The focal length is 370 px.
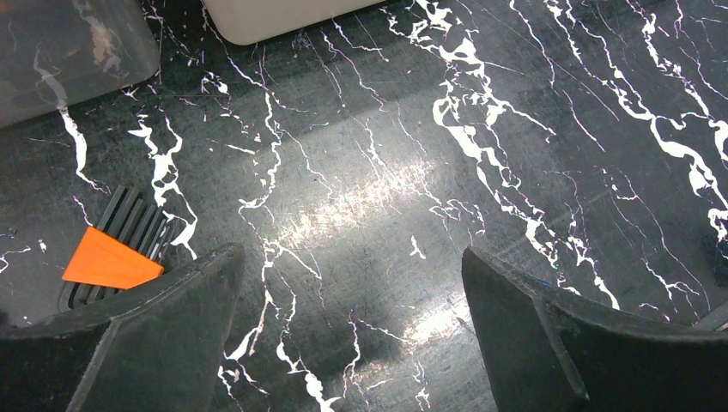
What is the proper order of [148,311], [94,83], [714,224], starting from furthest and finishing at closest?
1. [714,224]
2. [94,83]
3. [148,311]

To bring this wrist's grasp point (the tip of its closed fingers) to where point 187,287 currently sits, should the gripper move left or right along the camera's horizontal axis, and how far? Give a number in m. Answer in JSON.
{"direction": "left", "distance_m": 0.044}

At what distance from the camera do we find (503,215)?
24.7 cm

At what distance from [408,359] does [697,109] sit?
29.5cm

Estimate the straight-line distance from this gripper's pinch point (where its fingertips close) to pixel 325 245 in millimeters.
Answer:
81

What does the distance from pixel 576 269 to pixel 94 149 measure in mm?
316

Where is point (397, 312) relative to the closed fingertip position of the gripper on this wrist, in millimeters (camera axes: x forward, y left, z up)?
(76, -27, -44)

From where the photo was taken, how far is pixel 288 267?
0.223 meters

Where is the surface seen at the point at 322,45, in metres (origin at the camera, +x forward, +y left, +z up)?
(0.258, 0.024, 0.115)

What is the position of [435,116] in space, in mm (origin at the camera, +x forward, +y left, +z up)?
(257, -54, 65)

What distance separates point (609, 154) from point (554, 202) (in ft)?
0.201

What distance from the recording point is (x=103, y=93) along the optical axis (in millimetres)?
223

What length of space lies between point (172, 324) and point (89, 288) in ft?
0.485

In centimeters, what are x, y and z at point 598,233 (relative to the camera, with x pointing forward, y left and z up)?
(25.3, -16.6, -1.6)

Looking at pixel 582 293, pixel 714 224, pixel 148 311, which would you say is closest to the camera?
pixel 148 311

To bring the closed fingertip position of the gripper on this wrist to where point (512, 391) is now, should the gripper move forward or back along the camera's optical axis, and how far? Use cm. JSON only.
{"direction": "back", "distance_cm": 4.6}

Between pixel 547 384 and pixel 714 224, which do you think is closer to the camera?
pixel 547 384

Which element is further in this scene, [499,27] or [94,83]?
[499,27]

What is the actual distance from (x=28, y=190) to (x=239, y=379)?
6.52 inches

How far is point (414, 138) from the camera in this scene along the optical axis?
25.1 cm

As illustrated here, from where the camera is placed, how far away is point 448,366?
0.728ft

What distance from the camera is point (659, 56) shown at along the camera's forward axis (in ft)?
0.958

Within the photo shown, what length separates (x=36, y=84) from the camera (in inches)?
7.66

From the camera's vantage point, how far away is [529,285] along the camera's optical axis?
0.101 m

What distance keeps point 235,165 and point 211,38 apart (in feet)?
0.304

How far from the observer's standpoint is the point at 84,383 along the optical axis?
0.063 metres

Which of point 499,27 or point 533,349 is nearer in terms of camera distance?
point 533,349
